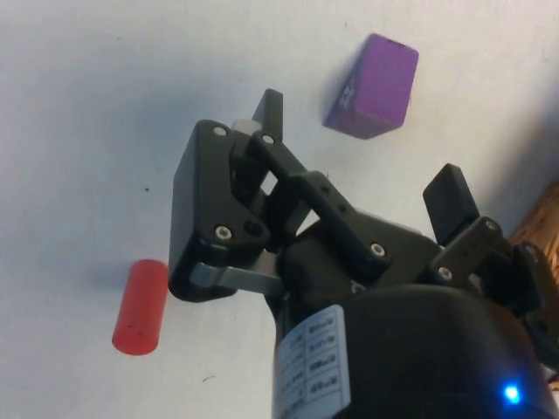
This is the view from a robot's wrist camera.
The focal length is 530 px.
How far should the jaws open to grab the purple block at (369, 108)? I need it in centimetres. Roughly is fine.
Somewhere near 4 cm.
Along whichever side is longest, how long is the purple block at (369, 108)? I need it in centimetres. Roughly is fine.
Best guess, 6 cm.
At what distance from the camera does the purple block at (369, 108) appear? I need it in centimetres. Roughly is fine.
The purple block at (369, 108) sits about 27 cm away.
